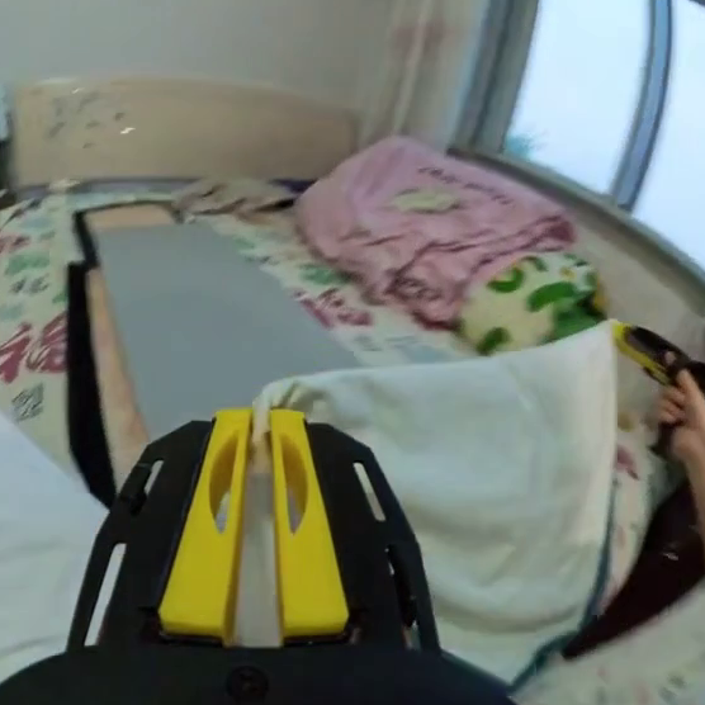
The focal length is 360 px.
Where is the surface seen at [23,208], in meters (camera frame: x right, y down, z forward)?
(-1.553, -0.815, 1.195)

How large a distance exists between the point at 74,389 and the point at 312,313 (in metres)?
0.689

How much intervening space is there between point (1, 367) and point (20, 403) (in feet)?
0.513

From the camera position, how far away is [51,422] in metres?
0.449

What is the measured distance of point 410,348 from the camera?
1085 mm

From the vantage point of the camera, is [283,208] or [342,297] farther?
[283,208]

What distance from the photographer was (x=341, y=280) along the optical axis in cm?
136.1

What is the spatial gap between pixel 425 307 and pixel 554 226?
2.358 feet

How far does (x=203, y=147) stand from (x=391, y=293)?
178.5 centimetres

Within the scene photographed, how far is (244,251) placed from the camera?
52.54 inches

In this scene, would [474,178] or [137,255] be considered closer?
[137,255]

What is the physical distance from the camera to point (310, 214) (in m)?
1.623

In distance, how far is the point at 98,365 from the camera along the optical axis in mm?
603

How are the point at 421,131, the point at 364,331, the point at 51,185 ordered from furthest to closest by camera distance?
the point at 421,131 → the point at 51,185 → the point at 364,331

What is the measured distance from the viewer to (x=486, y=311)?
122.2cm

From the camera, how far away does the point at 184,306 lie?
88.1 cm

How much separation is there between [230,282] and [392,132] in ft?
6.852

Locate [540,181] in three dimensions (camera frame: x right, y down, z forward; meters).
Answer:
(1.183, -1.032, 1.958)

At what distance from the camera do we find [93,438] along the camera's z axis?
0.464 metres

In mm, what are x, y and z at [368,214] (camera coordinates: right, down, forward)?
(84, -564, 1448)

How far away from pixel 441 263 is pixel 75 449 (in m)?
1.225

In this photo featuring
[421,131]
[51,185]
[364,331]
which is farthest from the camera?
[421,131]

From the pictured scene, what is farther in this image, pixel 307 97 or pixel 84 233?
pixel 307 97
